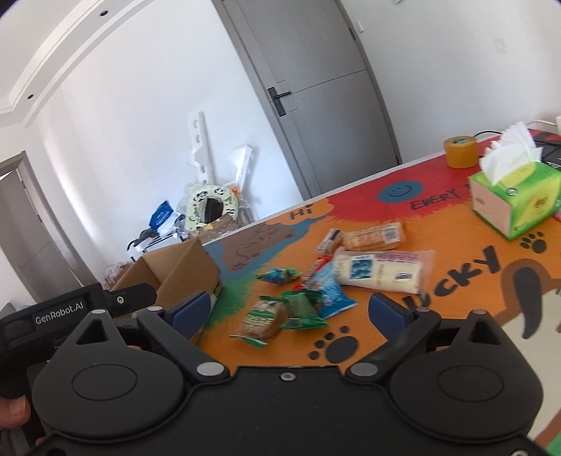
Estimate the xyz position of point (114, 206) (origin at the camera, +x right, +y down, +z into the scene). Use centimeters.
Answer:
(-162.2, -23.5, 205.3)

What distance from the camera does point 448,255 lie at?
28.0 cm

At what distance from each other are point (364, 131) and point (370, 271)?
1.799m

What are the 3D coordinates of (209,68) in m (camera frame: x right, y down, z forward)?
(-0.579, -1.189, 1.588)

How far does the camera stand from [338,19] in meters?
1.422

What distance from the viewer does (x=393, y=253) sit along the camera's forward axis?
0.281m

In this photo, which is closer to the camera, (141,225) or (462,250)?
(462,250)

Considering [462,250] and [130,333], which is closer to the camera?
[130,333]

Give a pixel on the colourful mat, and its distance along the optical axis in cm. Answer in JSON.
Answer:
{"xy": [453, 303], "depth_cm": 22.2}

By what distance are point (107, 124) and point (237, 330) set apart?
7.526 feet

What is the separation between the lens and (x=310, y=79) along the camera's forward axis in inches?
65.00

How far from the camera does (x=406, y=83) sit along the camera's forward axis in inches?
47.71

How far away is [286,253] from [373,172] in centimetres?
173.4

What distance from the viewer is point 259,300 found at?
36.5cm

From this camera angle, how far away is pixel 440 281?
25.4 cm

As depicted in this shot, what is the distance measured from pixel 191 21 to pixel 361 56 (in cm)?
131.2

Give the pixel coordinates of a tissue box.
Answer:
(515, 200)

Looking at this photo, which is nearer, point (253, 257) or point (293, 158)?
point (253, 257)

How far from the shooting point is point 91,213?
207.5 cm
